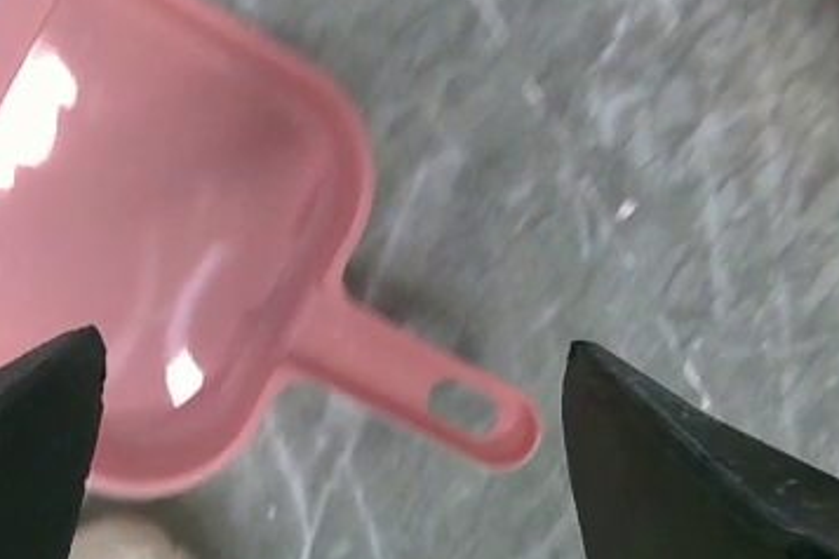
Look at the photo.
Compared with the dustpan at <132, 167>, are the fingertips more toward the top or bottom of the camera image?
bottom
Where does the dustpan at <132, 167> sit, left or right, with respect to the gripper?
left
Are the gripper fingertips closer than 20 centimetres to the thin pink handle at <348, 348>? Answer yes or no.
yes
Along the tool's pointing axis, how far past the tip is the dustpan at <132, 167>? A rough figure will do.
12 centimetres
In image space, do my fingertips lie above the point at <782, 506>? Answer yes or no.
yes
